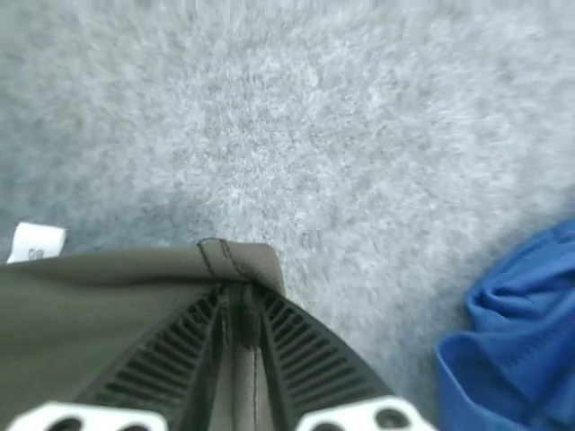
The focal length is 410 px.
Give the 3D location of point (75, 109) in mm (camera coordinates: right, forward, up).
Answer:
(-74, 147, 36)

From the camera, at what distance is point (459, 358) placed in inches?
5.79

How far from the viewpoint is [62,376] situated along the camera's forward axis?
0.14 meters

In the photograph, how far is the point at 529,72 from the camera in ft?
0.52

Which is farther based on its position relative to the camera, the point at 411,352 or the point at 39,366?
the point at 411,352

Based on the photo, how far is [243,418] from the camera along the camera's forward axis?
0.14 m

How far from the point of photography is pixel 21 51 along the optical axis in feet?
0.47

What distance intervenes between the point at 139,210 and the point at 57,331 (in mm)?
48

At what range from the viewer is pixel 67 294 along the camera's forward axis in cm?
13.5

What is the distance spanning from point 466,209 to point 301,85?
80mm

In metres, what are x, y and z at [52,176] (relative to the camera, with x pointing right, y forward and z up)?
(-0.082, 0.147, 0.012)

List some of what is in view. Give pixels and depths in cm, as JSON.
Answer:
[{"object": "white label", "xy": [39, 243], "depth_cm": 14.7}, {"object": "blue shirt", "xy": [512, 333], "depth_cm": 13.8}]

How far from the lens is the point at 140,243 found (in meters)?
0.15

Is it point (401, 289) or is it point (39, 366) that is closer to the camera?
point (39, 366)

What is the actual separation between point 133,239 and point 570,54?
18.3cm

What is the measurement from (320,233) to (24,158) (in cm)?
11.0

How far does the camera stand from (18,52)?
144 mm

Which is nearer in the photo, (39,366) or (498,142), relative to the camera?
(39,366)
